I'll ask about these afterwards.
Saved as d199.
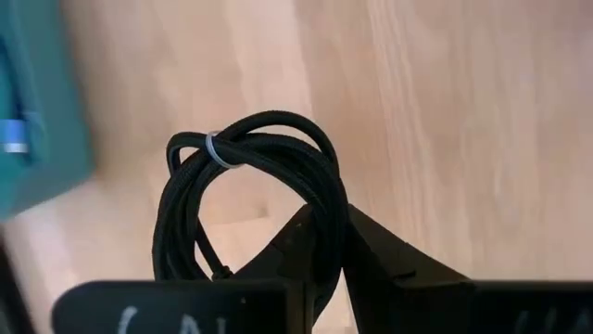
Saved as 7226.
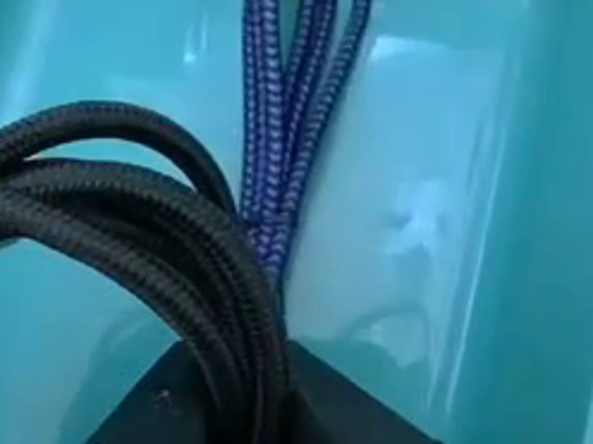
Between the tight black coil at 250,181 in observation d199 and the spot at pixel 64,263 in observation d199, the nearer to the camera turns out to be the tight black coil at 250,181 in observation d199.
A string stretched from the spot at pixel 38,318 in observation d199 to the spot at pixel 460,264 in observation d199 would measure 36 centimetres.
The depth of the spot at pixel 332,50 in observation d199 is 20 centimetres.
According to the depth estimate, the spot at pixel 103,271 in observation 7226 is 9 centimetres from the camera.
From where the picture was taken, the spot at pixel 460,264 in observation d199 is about 20 centimetres away.
